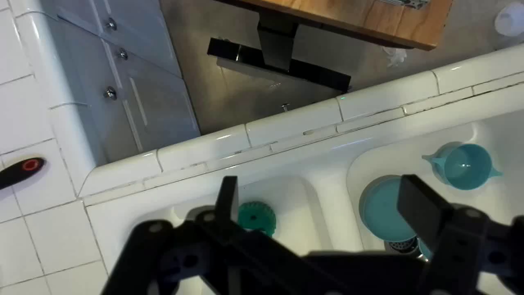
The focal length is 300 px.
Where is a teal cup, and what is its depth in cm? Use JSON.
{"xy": [468, 166], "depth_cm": 66.2}
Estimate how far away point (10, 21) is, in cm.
50.1
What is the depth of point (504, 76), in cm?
47.7
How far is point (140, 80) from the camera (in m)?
0.855
